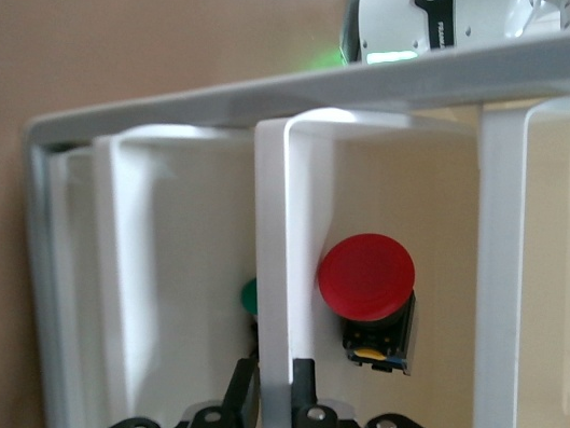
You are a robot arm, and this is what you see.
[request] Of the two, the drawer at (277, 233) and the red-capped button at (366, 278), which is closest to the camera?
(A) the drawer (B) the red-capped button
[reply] (A) the drawer
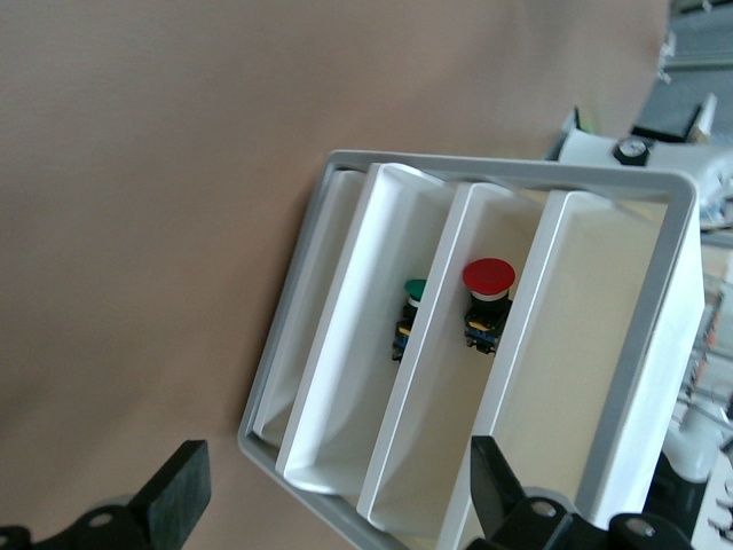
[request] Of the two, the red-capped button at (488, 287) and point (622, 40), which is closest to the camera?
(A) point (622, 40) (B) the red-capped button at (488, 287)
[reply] (B) the red-capped button at (488, 287)
